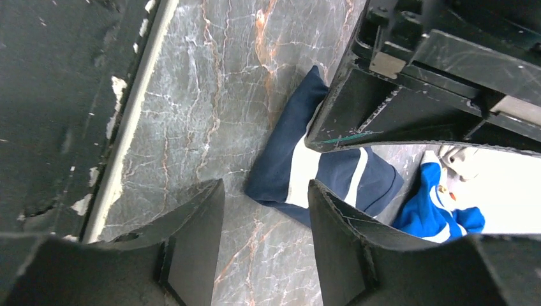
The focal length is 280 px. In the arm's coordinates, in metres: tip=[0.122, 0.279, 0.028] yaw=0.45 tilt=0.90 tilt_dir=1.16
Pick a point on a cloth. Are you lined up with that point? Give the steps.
Cloth: pixel (359, 176)
Spot straight below the gripper: (242, 173)
Offset right in the picture ≈ 0.104 m
Offset up in the picture ≈ -0.028 m
Picture right, in the arm's axes = (cos(yaw), sin(yaw)) = (cos(0.45), sin(0.45)) = (0.900, 0.435)
Picture up, in the arm's axes = (-sin(yaw), cos(yaw)) = (-0.435, 0.900)
Move = offset right * picture right + offset up * picture up = 0.104 * (0.900, 0.435) + (-0.028) * (-0.435, 0.900) = (0.106, 0.020) m
Goal = tip + move = (0.122, 0.279) + (0.106, 0.020) = (0.228, 0.299) m
Distance to move = sqrt(0.106^2 + 0.020^2) = 0.108 m
Lined up (within 0.02 m)? 0.108 >= 0.02, so no
